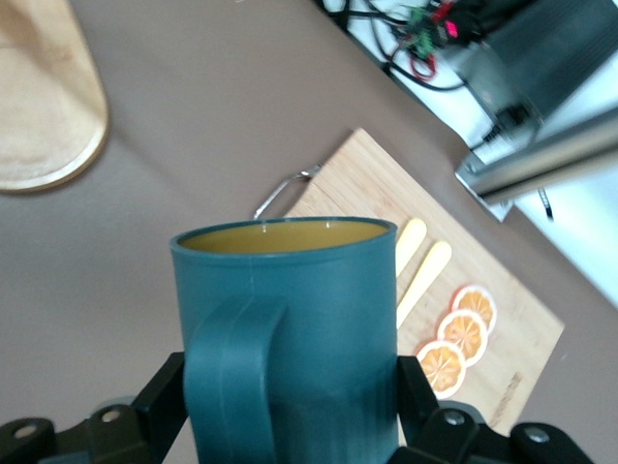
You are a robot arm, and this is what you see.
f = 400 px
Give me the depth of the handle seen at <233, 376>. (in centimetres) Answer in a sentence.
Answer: The handle seen at <233, 376> has a depth from the camera of 9.5 centimetres.
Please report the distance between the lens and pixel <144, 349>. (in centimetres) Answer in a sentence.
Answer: In camera coordinates, pixel <144, 349> has a depth of 34.3 centimetres.
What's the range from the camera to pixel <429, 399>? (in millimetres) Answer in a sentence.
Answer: The range from the camera to pixel <429, 399> is 120 millimetres.
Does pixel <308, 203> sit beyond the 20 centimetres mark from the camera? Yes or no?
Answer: Yes.
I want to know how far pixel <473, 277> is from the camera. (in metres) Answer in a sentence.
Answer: In this image, the depth of pixel <473, 277> is roughly 0.426 metres.
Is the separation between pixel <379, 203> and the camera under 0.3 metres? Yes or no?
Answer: No.
